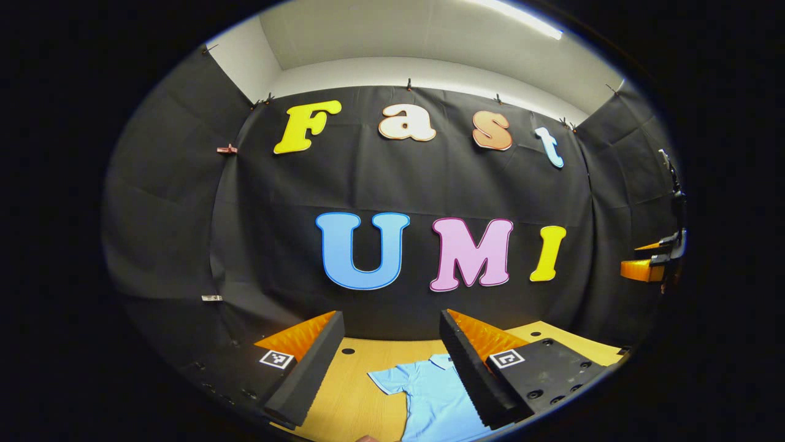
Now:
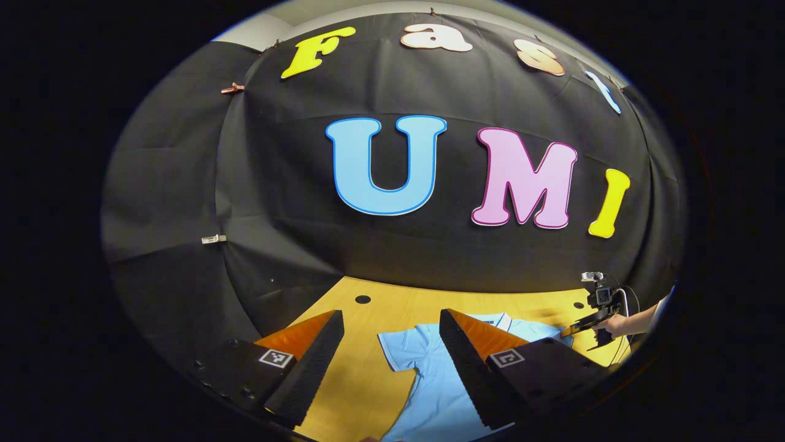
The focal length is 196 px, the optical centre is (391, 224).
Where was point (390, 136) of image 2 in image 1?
[368, 229]
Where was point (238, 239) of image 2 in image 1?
[233, 301]
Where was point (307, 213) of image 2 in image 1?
[297, 284]
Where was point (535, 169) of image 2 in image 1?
[476, 245]
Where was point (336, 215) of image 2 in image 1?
[322, 288]
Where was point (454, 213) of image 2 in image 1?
[416, 285]
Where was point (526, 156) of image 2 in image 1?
[469, 236]
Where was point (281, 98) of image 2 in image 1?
[273, 176]
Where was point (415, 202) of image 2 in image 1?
[387, 280]
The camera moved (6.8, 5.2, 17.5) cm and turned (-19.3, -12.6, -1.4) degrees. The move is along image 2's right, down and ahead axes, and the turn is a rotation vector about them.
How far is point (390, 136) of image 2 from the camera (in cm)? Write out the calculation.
Same point in image 1: (368, 229)
Lens distortion: too large to triangulate
Depth: about 46.4 cm
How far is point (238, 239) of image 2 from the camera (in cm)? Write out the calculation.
Same point in image 1: (233, 301)
Lens distortion: too large to triangulate
Depth: about 55.3 cm
